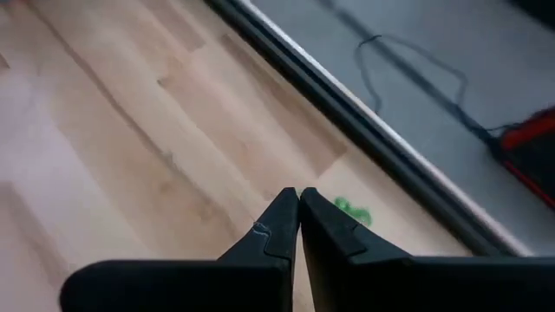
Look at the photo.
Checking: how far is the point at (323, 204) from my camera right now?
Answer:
89 mm
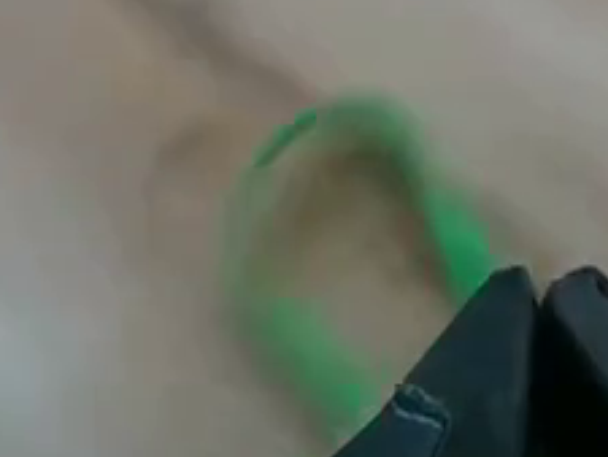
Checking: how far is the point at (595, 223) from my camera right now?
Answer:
106 mm
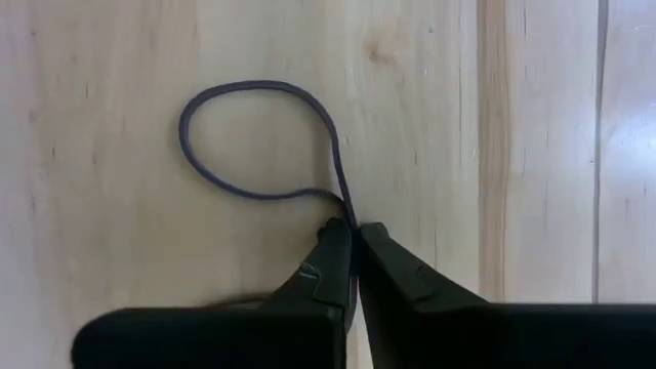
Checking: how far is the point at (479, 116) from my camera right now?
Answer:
91 mm
